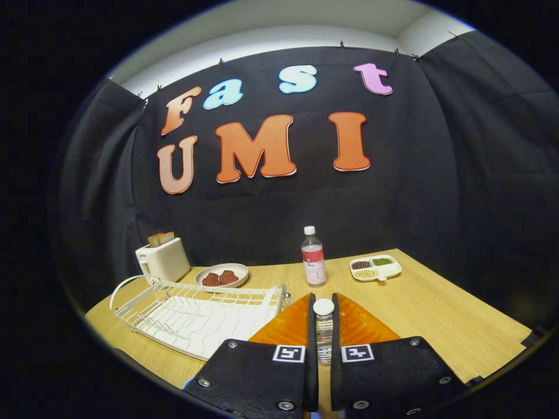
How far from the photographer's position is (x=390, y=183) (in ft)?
2.224

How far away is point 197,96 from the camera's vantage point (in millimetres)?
810

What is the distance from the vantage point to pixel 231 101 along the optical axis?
776mm

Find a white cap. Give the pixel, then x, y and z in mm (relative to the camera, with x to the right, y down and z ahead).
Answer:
[323, 307], at (26, 75, 109)

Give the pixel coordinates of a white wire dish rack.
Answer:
(194,314)

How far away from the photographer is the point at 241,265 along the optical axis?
0.658 m

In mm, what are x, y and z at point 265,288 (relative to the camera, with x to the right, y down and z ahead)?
(-53, 267, 527)

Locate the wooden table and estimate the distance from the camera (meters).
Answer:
[445, 320], 0.193 meters

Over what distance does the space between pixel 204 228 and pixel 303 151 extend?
0.572m

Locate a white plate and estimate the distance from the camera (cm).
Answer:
[222,274], 60.2 cm

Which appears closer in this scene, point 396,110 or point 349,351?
point 349,351

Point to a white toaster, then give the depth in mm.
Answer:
(163, 259), 540 mm

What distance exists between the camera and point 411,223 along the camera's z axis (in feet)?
2.187

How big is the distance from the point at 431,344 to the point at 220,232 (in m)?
0.834

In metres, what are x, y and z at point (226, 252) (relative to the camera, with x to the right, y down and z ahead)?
(-0.245, 0.213, 0.816)

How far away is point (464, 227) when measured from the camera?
54.5 cm

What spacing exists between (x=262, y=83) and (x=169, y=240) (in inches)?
35.16

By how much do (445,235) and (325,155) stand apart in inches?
27.78

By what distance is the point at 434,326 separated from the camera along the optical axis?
195 millimetres

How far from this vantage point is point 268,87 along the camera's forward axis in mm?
743

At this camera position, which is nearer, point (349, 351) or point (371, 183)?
point (349, 351)
